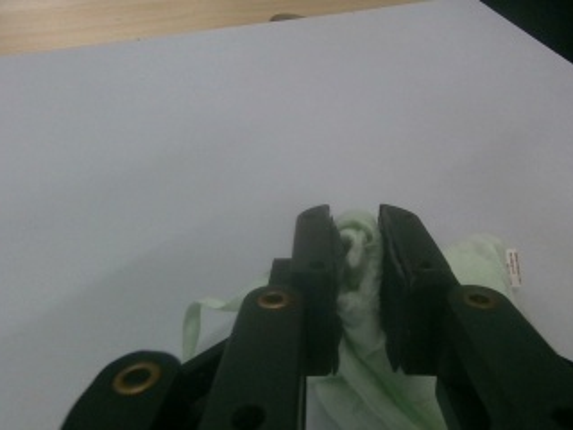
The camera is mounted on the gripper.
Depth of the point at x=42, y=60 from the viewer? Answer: 234 mm
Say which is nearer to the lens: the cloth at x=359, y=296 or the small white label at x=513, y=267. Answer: the cloth
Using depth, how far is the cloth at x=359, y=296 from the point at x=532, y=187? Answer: 220 mm
